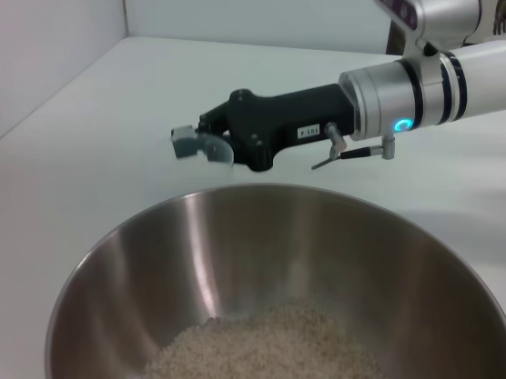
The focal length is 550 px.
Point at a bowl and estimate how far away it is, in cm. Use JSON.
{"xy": [229, 252], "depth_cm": 40.5}
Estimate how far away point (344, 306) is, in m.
0.38
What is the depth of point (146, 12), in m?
0.85
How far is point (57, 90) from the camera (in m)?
0.70
